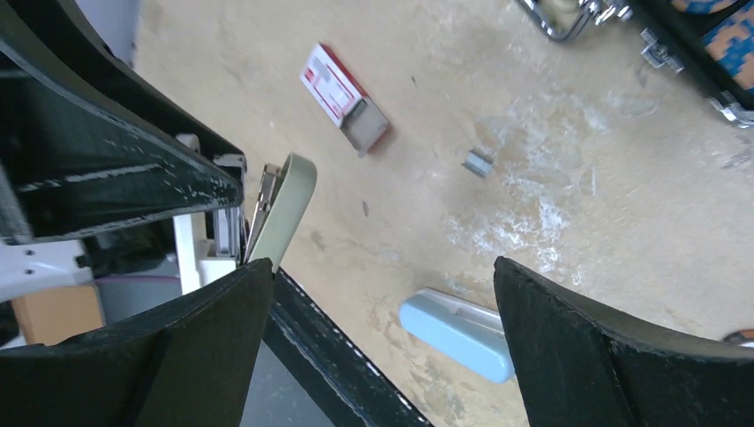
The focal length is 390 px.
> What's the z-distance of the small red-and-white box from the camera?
approx. 13.8 inches
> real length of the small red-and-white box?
approx. 4.0 inches
